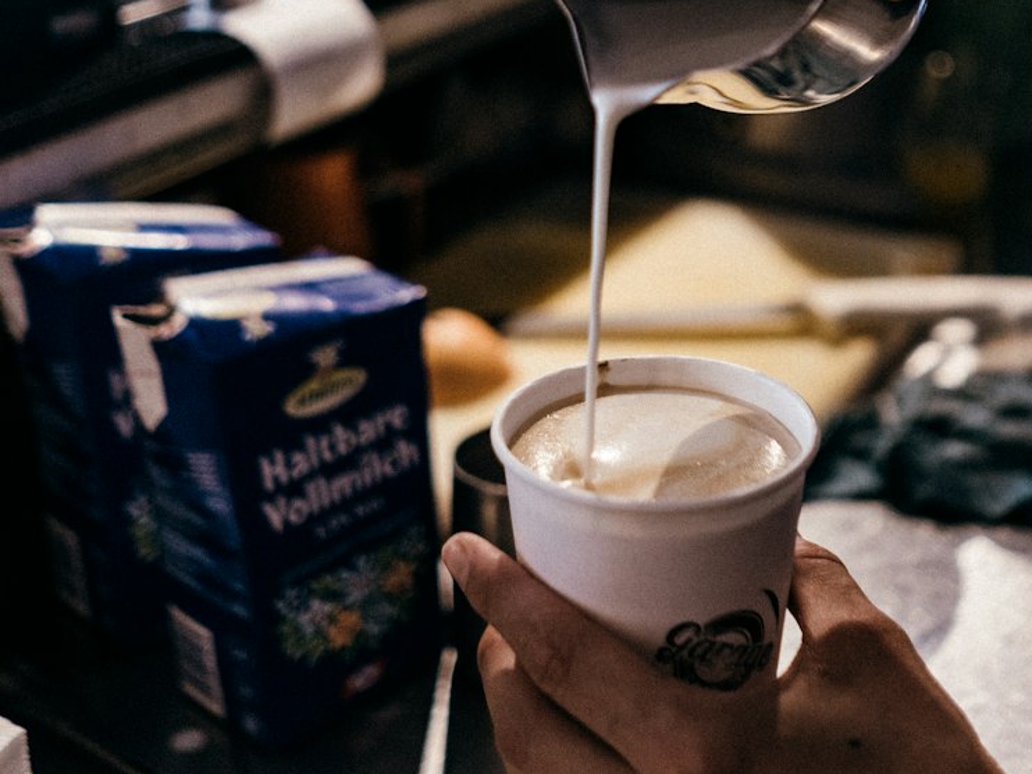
Input: Please determine how far apart the white paper cup located at <672, 544> and the knife on counter located at <819, 310> are. I need it in cm.
Output: approx 57.2 cm
Input: Measure how much further back the knife on counter located at <819, 310> is relative to the blue milk carton located at <288, 485>. I need it in cm.
Output: I'd say 37.7 cm.
Input: Work out how far the green cloth on counter located at <982, 452> is from the camera's viewpoint. I need it in cm.
Output: Its depth is about 103.1 cm.
Input: Is the point at <936, 166> nearer to the camera than the point at <707, 555>, or the other way round?
Output: The point at <707, 555>, I think.
